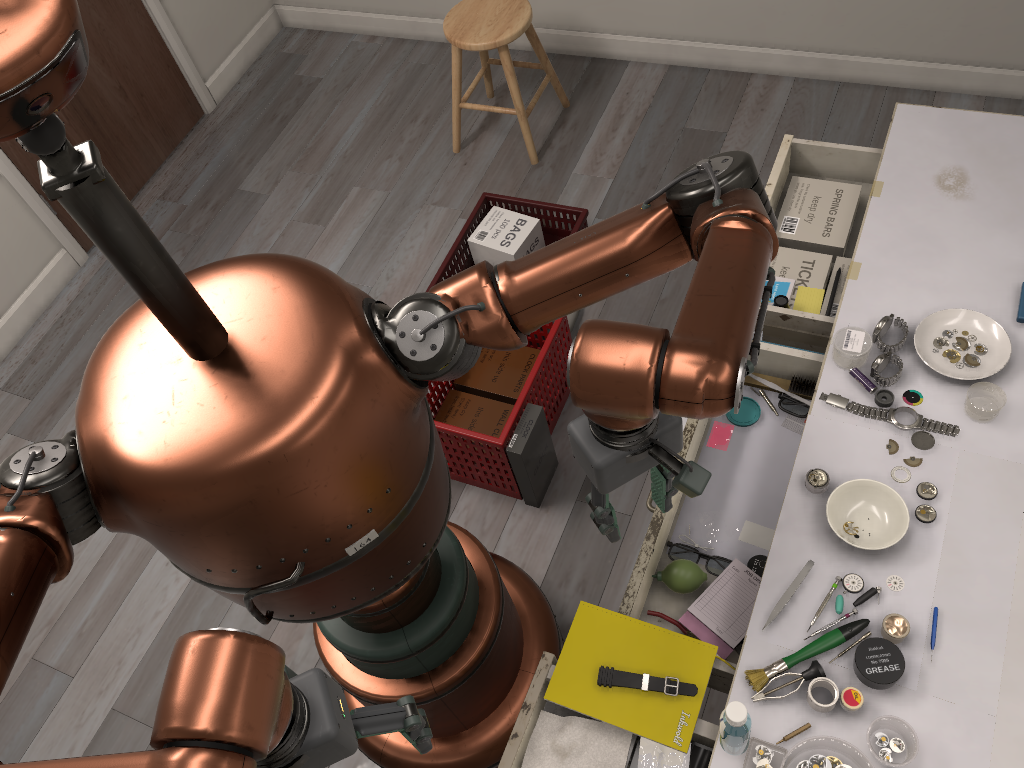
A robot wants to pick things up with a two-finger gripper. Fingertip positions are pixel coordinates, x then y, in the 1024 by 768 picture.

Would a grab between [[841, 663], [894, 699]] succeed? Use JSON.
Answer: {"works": true}

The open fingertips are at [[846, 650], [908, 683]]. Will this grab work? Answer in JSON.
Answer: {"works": true}

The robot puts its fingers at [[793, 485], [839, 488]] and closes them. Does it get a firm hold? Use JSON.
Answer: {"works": false, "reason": "blocked"}

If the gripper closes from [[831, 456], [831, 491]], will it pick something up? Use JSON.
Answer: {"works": false, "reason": "slips"}

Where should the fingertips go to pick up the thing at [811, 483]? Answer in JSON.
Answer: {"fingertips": [[794, 486], [838, 481]]}

